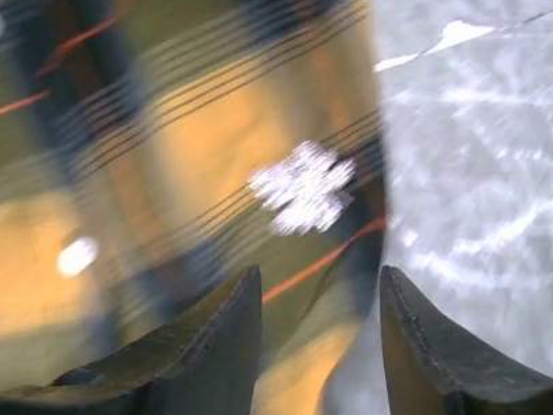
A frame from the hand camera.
From where the picture was taken, the point at 234,407 is about 110 mm away.
The distance from the camera to the point at 198,131 comes out to 219 mm.
The depth of the point at 482,96 is 239 mm.
The camera is separated from the point at 114,202 by 232 mm.
Along the camera's viewing axis, the point at 35,351 is 228 mm out.
The distance between the lens and the point at 432,65 is 241 mm.
The vector from the point at 317,242 to the point at 234,407 has a length of 123 mm.
The distance from the point at 198,131 to the point at 35,351 is 110 mm.
